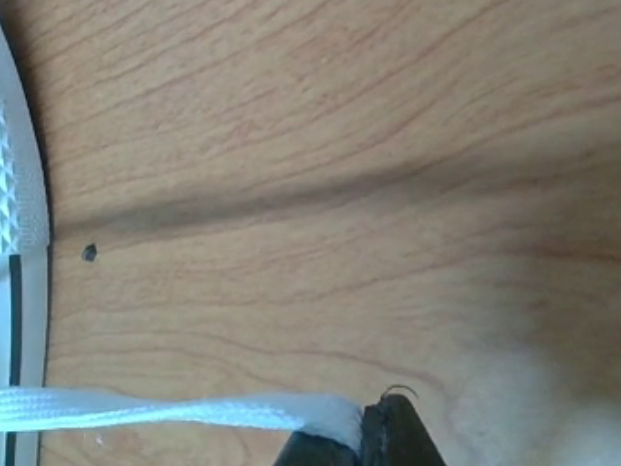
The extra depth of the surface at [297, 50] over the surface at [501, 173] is 26 millimetres.
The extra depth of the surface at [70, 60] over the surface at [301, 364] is 46 millimetres.
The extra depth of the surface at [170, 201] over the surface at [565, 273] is 64 millimetres.
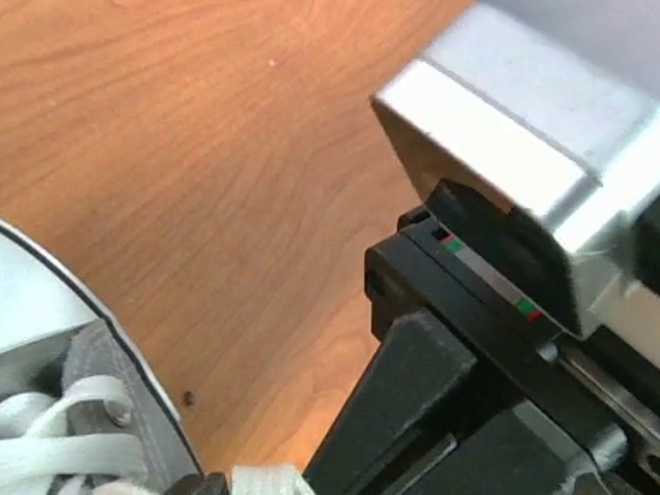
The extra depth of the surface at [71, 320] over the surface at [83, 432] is 25 millimetres.
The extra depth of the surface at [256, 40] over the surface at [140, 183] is 87 millimetres.
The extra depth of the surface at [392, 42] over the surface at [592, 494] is 359 millimetres.
